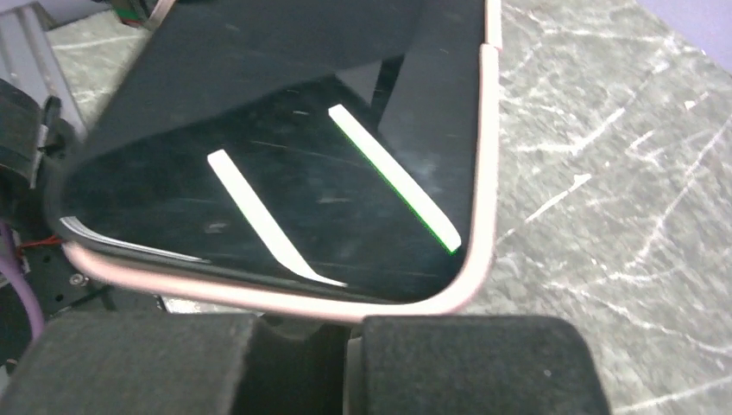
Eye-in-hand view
Is the distance from the camera to point [643, 48] smaller than the distance from the camera to point [614, 270]? no
I'd like the distance from the camera to point [705, 66]. Answer in a sentence. I'd say 48.0 cm.
Are the camera and point [27, 70] less than 70 cm apart? yes
Distance between point [27, 70] and point [643, 48] please
Answer in a sentence. It comes to 75.4 cm.
What is the distance between the camera and point [24, 45]? Tell me briefly. Somewhere near 43.6 cm.
